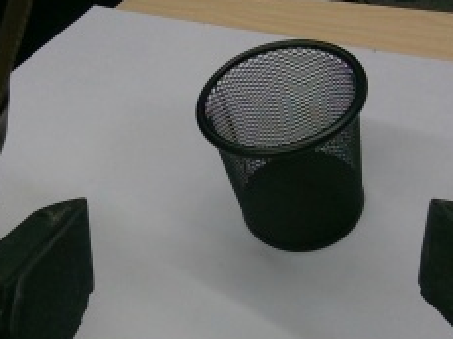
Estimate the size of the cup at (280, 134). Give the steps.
True size: about 12.4 cm
Edge pixels: (277, 246), (284, 41)
Size in the image = sqrt((284 - 277)^2 + (246 - 41)^2) = 205 px
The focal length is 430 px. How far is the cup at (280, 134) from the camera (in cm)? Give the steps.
Depth = focal length * true size / size in the image = 430 * 12.4 / 205 = 26.0 cm
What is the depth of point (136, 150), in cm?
37.6
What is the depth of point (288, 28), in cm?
46.2
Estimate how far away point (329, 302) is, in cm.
24.9
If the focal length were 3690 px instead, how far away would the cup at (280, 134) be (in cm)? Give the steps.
Depth = focal length * true size / size in the image = 3690 * 12.4 / 205 = 223.2 cm
